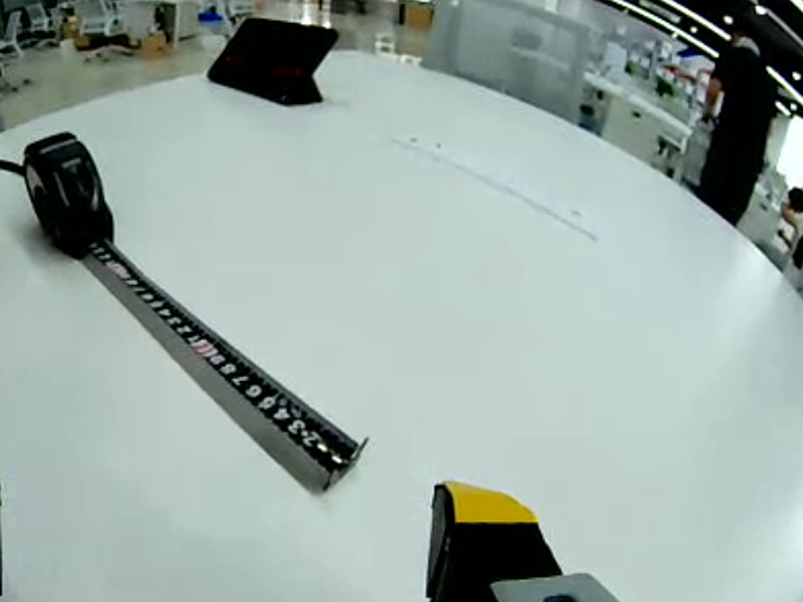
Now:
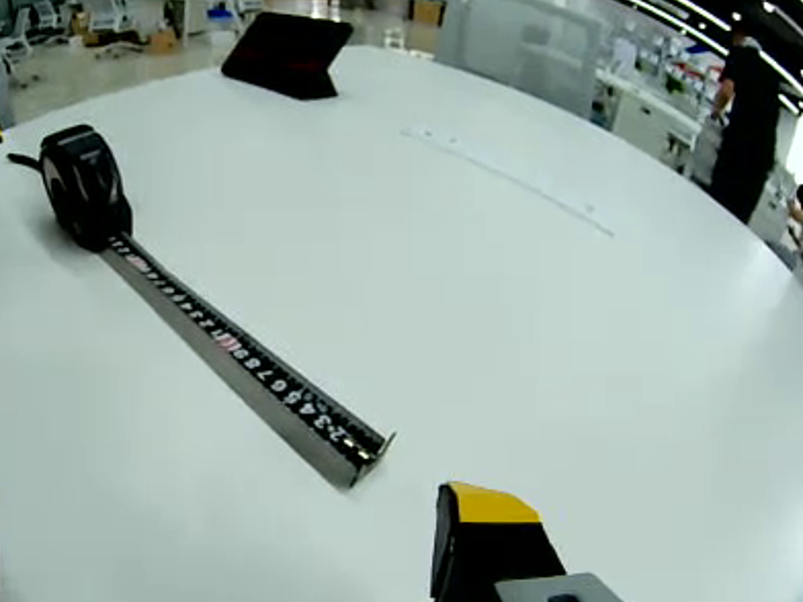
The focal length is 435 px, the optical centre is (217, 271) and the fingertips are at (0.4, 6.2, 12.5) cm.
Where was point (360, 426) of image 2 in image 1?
[333, 431]
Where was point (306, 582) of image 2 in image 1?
[282, 584]
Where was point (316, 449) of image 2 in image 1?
[290, 454]
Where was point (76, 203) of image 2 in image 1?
[59, 210]
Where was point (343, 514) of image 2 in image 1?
[318, 518]
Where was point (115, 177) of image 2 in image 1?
[97, 184]
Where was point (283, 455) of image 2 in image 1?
[259, 460]
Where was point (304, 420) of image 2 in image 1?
[277, 425]
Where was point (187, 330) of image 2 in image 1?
[165, 336]
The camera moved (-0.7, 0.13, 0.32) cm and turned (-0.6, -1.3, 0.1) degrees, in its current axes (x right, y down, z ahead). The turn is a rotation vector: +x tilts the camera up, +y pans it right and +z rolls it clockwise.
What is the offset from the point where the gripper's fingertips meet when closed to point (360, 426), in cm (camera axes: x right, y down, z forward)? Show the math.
In image 1: (333, 431)
Lens distortion: too large to triangulate
Depth by eye ~ 18.5 cm
Right of the camera ~ 6.6 cm
Down from the camera ~ 7.2 cm
From the fingertips = (right, down, depth) - fingertips = (6.6, 7.2, 18.5) - (0.4, 6.2, 12.5) = (6.2, 1.0, 6.0) cm
Would the fingertips close on that exact spot? no
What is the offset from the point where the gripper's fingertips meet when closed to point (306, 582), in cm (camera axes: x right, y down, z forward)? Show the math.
In image 1: (282, 584)
Lens distortion: too large to triangulate
Depth by eye ~ 14.1 cm
Right of the camera ~ 3.6 cm
Down from the camera ~ 12.7 cm
From the fingertips = (right, down, depth) - fingertips = (3.6, 12.7, 14.1) - (0.4, 6.2, 12.5) = (3.2, 6.5, 1.6) cm
Would the fingertips close on that exact spot? no
